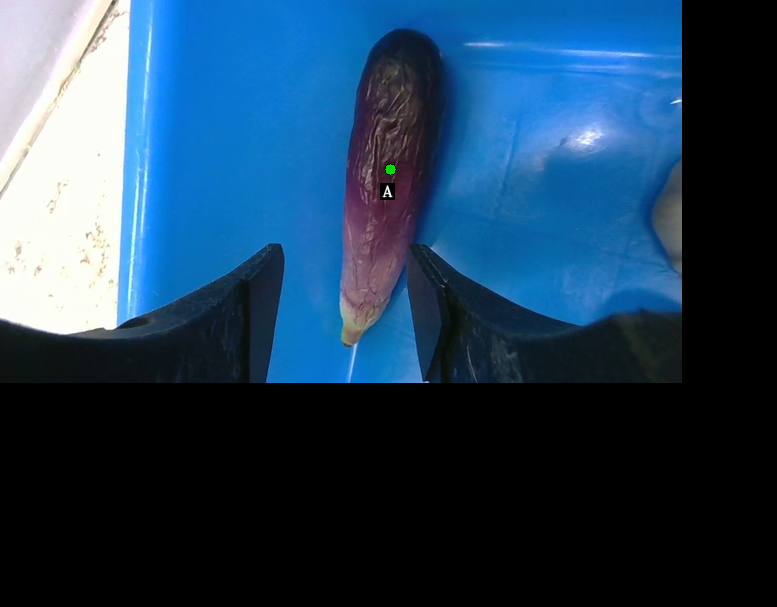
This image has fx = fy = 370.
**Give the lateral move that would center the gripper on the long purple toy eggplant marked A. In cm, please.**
2.0 centimeters right

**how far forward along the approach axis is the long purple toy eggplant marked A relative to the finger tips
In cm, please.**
Approx. 3.4 centimeters

